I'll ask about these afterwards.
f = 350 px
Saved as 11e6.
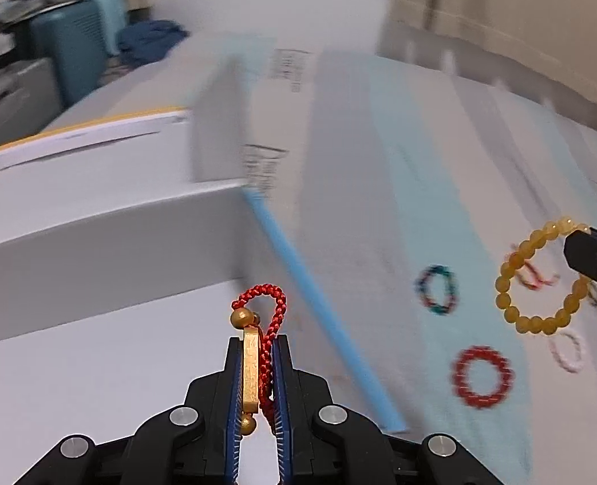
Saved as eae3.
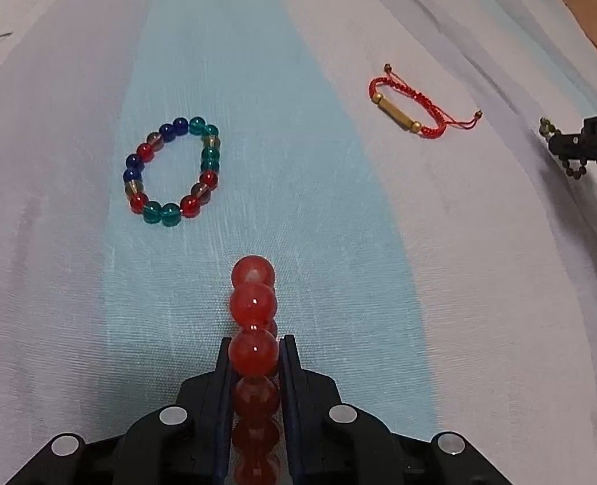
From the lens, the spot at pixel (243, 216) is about 172 millimeters away.
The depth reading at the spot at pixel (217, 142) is 190 millimeters.
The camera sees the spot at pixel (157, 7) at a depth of 289 millimeters.
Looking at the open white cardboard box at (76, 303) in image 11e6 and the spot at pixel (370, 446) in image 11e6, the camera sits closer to the spot at pixel (370, 446) in image 11e6.
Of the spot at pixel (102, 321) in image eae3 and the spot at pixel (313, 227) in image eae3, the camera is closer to the spot at pixel (102, 321) in image eae3.
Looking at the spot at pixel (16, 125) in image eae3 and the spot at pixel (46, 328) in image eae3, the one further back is the spot at pixel (16, 125) in image eae3.
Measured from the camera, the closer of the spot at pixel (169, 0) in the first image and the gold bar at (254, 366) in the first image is the gold bar at (254, 366) in the first image.
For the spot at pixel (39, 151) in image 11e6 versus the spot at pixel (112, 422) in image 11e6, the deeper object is the spot at pixel (39, 151) in image 11e6.
